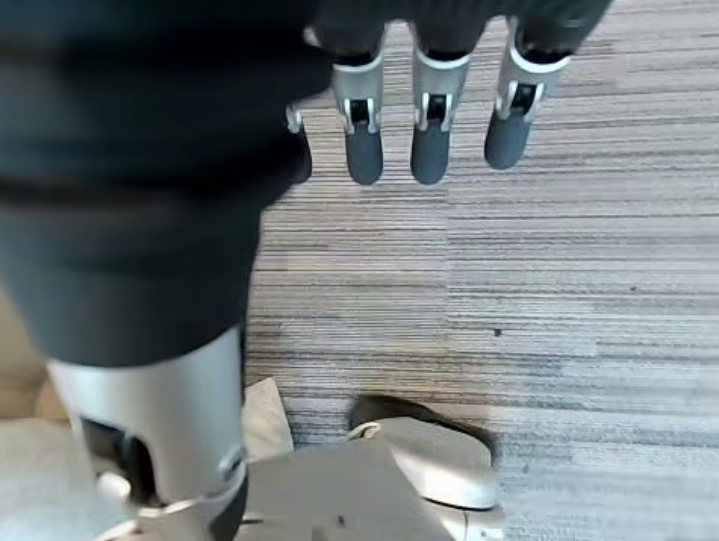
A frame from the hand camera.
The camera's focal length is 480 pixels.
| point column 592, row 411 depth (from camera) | 55.9cm. |
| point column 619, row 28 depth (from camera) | 67.9cm. |
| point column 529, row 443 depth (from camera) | 55.8cm. |
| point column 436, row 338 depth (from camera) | 59.8cm. |
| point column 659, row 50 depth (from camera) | 66.4cm. |
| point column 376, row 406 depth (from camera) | 58.2cm. |
